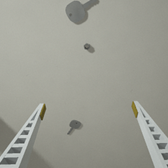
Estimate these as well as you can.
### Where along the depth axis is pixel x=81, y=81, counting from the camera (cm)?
Its depth is about 28.3 cm.

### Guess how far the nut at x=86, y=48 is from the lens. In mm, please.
It's 242 mm away.

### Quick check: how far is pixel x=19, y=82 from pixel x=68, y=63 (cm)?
roughly 10.9 cm

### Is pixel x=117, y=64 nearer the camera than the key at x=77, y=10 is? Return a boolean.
false

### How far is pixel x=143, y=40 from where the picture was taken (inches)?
Roughly 9.2 in from the viewpoint.

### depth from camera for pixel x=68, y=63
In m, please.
Somewhere near 0.263 m.

